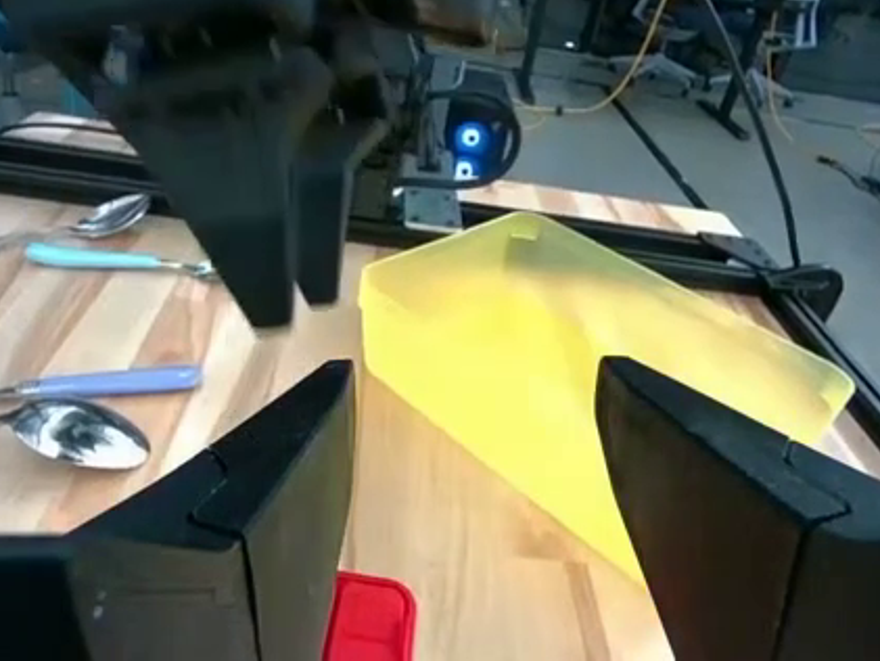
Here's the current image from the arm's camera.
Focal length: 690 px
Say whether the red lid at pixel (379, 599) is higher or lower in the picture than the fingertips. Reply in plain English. In the picture, the red lid at pixel (379, 599) appears lower than the fingertips.
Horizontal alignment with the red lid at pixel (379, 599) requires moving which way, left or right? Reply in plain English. Left!
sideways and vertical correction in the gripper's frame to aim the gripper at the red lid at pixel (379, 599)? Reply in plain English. Shift 2.6cm to the left and 11.6cm down.
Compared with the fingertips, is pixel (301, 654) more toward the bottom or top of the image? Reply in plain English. Pixel (301, 654) is nearer the bottom of the image than the fingertips.
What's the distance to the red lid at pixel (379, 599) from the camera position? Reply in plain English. Approximately 21.8cm.
